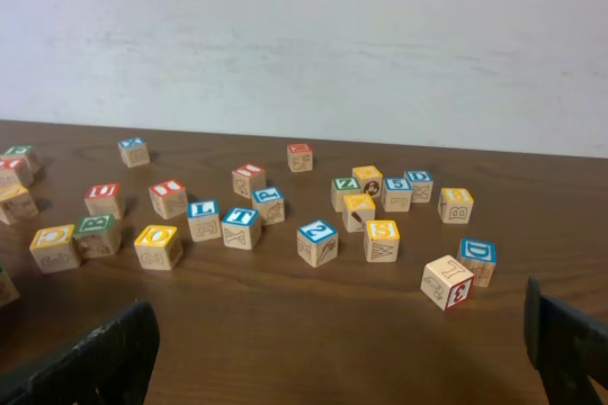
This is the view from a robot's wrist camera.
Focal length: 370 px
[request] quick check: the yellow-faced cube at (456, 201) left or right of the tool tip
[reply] Right.
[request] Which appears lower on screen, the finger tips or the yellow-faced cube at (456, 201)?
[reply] The finger tips.
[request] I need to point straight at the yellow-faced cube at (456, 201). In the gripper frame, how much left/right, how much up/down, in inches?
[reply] Right 5.1 in, down 3.9 in.
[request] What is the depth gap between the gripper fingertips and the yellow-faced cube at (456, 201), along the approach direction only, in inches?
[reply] 11.7 in.
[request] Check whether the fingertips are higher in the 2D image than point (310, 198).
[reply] No.
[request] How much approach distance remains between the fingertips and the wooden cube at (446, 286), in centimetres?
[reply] 17.3 cm.
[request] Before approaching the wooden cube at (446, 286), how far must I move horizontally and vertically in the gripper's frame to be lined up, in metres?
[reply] Right 0.087 m, down 0.118 m.
